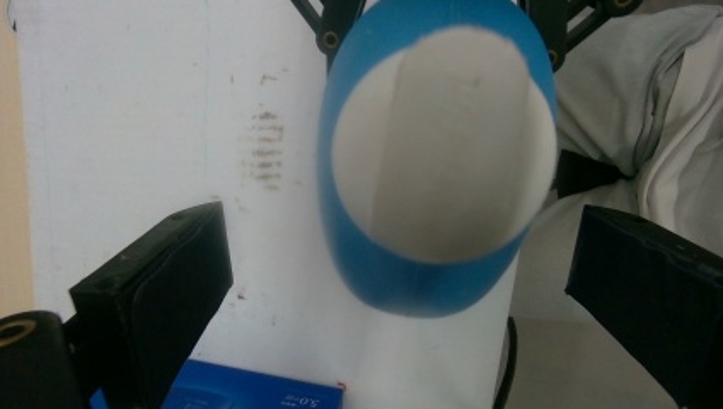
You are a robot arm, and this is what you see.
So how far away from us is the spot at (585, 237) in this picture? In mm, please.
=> Depth: 100 mm.
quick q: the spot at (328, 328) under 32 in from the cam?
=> Yes
